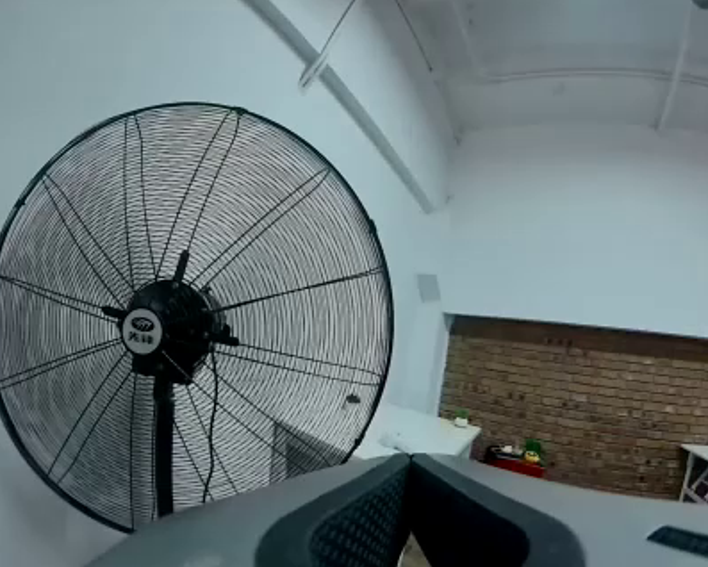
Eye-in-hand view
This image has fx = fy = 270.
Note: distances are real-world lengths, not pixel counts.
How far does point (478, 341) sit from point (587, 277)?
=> 0.84 metres
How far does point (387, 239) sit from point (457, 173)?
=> 1.06 metres
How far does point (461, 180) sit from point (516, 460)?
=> 2.02 metres
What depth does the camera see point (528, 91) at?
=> 1.54 metres
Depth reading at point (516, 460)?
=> 1.17 metres
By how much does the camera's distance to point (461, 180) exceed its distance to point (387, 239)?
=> 0.52 metres
